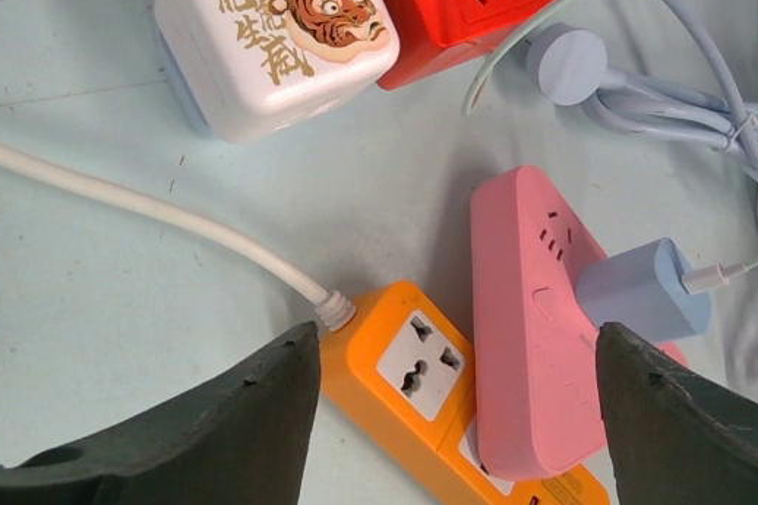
In a horizontally flipped, selfie-style version of this photo, is the pink power strip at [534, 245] on the left or right?
Left.
If your eyes travel down the frame, which of the pink power strip or the plug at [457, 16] is the final one they meet?
The pink power strip.
Which way, left or right, is the wrong direction to pan the camera to centre the pink power strip?
Left.
